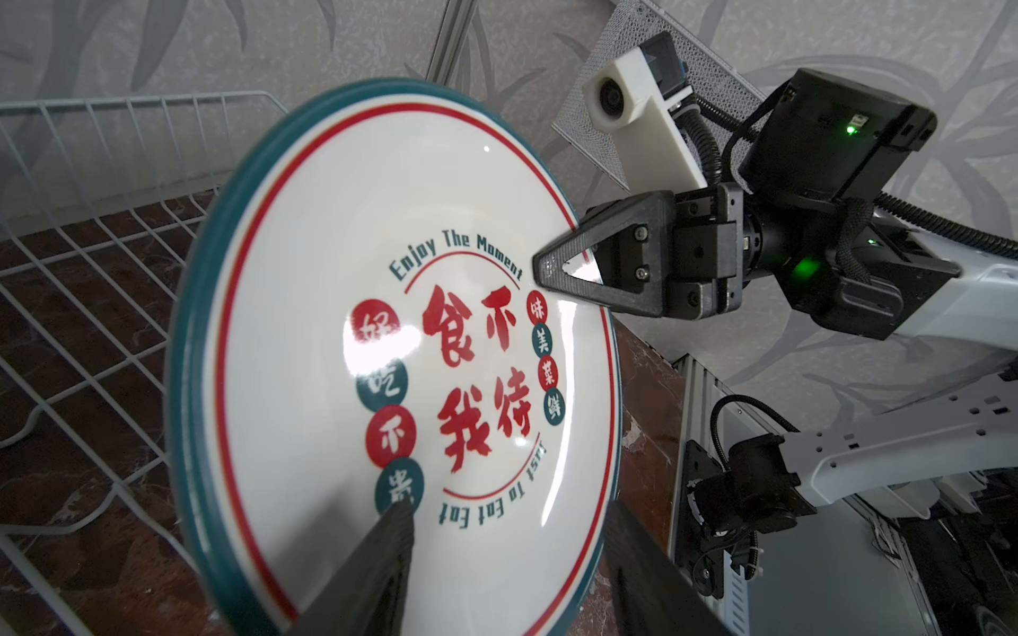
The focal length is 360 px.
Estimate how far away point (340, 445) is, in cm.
9.6
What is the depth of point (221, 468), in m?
0.068
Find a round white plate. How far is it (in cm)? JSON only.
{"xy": [379, 369], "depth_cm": 11.2}
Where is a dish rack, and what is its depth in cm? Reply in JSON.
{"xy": [114, 170], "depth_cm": 37.4}
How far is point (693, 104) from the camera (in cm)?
21.6
